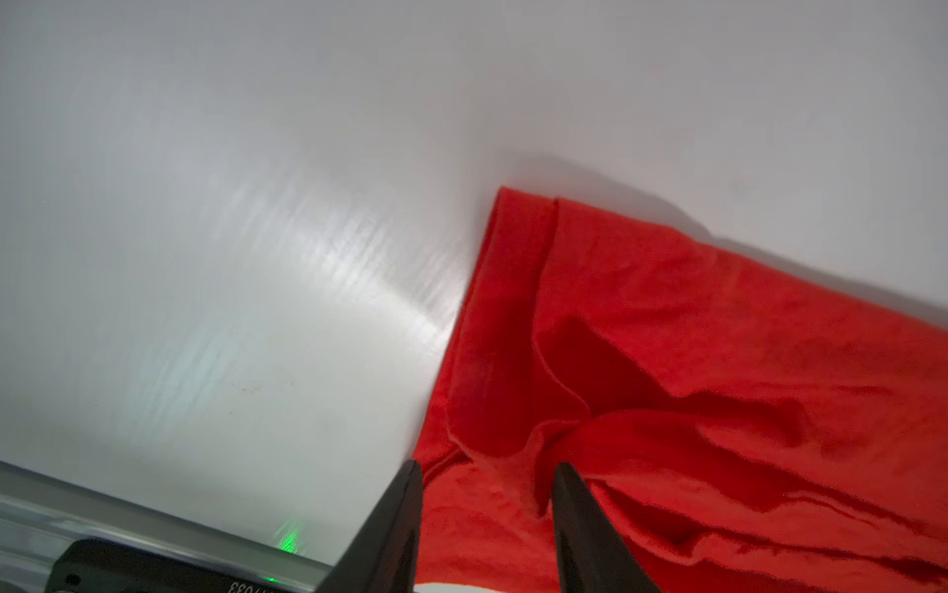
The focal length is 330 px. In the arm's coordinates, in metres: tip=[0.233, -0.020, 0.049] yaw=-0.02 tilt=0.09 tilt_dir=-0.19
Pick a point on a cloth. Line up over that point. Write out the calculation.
Cloth: at (738, 400)
Spot straight below the gripper: (467, 385)
Gap right in the image ≈ 0.114 m
Gap up in the image ≈ -0.014 m
Image right, in the arm's axes = (cos(yaw), sin(yaw)) = (cos(-0.02), sin(-0.02)) = (1.000, -0.020)
Image up, in the arm's axes = (-sin(yaw), cos(yaw)) = (0.020, 1.000)
Move = gap right · image right + gap up · image up = 0.114 · (1.000, -0.020) + (-0.014) · (0.020, 1.000) = (0.114, -0.016) m
Goal = tip + move = (0.233, -0.020) + (0.114, -0.016) = (0.347, -0.036) m
Distance to move = √(0.114² + (-0.016)²) = 0.115 m
Lined up to begin with (within 0.02 m)? 0.115 ≥ 0.02, so no
